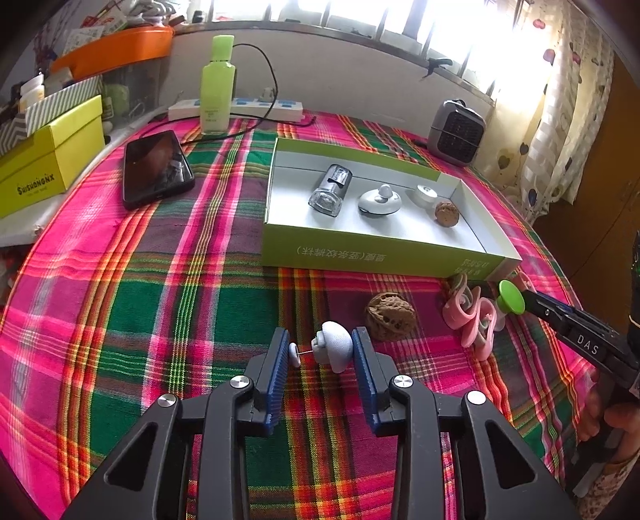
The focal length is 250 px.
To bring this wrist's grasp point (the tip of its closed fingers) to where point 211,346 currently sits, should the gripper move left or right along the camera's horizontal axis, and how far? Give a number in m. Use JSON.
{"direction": "left", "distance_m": 0.059}

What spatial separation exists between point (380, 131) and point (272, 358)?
526 mm

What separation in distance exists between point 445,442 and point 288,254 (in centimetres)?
15.2

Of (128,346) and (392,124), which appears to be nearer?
(128,346)

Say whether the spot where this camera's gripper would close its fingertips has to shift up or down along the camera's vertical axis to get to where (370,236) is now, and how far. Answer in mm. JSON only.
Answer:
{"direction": "up", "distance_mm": 56}

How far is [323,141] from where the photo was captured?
32.5cm

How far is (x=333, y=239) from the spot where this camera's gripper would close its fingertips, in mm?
57

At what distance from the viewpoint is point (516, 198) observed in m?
0.592

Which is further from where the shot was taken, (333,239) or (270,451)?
(333,239)

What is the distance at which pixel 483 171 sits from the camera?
62.9 cm

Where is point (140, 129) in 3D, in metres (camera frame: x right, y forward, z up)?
(-0.325, 0.301, 0.258)

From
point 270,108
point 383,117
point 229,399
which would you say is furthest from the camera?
point 383,117

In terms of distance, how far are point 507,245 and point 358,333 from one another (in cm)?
20.9

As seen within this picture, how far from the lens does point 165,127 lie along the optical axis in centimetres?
30.5

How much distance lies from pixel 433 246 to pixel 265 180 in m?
0.165

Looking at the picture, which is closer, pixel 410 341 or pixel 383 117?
pixel 410 341

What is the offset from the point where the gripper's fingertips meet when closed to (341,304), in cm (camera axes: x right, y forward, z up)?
(1.4, 2.4, 1.4)

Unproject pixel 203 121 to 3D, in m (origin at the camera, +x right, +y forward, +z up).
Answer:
(-0.165, 0.273, 0.213)

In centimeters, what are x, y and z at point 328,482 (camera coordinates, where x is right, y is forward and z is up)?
(0.4, 8.5, -10.0)

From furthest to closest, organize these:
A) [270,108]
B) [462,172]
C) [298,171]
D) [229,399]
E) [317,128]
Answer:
[462,172] → [317,128] → [270,108] → [298,171] → [229,399]

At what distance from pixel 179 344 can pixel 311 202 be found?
5.98 inches

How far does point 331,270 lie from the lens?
6.62 inches

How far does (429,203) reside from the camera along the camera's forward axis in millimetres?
249

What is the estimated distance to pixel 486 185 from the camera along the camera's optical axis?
1.388 ft

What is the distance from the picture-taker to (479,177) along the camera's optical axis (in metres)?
0.451

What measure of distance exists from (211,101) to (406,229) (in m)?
0.302

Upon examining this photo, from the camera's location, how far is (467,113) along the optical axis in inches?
13.83
